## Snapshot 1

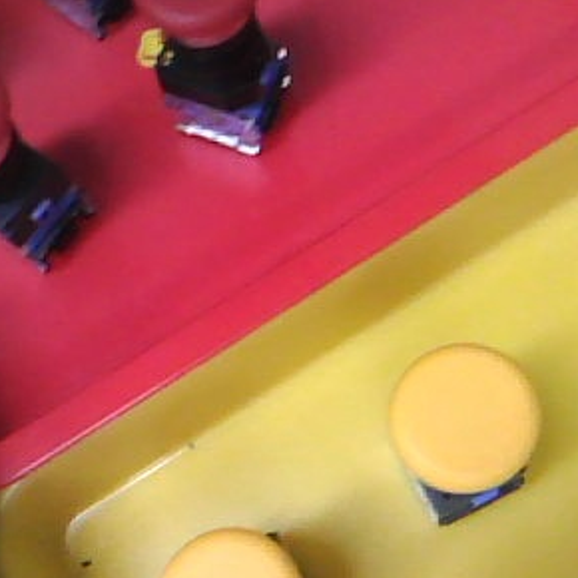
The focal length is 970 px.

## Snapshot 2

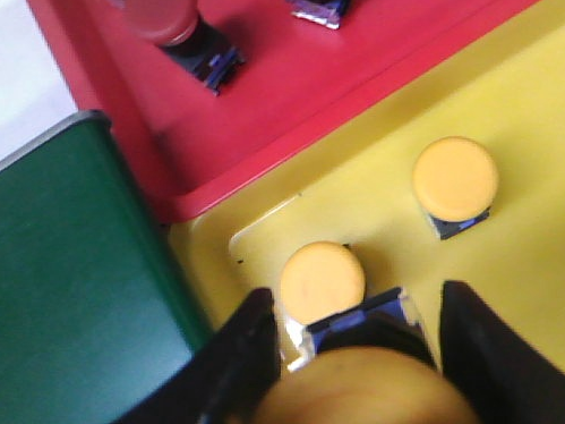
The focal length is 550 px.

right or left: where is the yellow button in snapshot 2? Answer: Right.
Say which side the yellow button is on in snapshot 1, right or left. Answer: Right.
